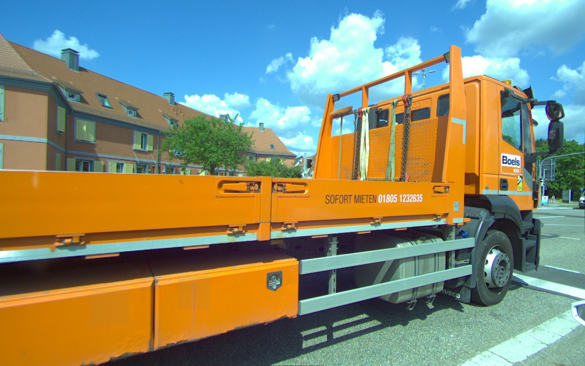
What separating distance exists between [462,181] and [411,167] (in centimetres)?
75

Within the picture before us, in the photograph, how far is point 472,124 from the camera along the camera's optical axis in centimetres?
373

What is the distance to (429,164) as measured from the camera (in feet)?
11.9

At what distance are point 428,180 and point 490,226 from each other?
1366 millimetres

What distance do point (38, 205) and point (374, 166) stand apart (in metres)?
3.84

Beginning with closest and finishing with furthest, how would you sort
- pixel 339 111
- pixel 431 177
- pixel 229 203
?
pixel 229 203, pixel 431 177, pixel 339 111

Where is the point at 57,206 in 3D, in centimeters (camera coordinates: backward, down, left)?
(-142, 9, 112)

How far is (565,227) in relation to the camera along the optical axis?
11.0 metres

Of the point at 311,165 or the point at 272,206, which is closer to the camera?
the point at 272,206

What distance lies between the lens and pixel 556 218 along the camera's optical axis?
14483 mm

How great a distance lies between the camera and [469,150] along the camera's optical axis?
12.5ft

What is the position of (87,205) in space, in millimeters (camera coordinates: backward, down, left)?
(-1471, 96, 1015)

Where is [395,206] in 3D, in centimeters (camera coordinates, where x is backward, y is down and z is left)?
(-274, 19, -92)

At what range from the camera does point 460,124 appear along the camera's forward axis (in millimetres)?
3363

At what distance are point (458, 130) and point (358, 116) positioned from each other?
1592 millimetres

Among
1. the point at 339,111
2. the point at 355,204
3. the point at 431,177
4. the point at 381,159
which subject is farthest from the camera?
the point at 339,111

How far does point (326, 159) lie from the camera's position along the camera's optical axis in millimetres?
5386

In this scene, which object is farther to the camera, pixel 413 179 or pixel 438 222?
pixel 413 179

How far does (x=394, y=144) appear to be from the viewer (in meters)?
4.08

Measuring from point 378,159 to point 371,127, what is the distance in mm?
747

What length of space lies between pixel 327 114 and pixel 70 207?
4.37 m

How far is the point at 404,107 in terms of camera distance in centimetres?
397

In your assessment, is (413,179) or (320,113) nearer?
(413,179)
